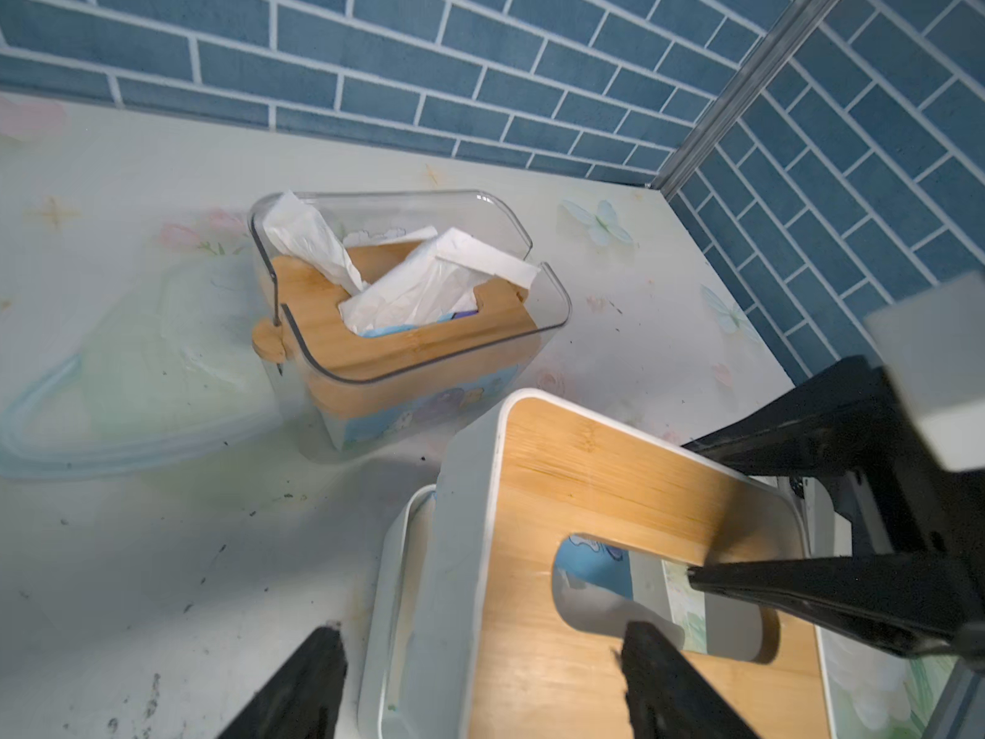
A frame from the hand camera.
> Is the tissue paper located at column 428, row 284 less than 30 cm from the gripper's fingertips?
yes
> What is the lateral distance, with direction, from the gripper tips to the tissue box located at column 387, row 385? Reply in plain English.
Roughly 4.9 cm to the left.
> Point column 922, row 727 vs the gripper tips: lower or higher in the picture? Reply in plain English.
In the picture, point column 922, row 727 appears lower than the gripper tips.
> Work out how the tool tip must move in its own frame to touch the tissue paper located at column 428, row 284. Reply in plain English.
Move 3.2 cm to the left, 3.1 cm up and 18.6 cm forward.
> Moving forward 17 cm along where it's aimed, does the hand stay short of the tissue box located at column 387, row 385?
no
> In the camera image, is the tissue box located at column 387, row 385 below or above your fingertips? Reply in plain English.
In the camera image, the tissue box located at column 387, row 385 is above the fingertips.
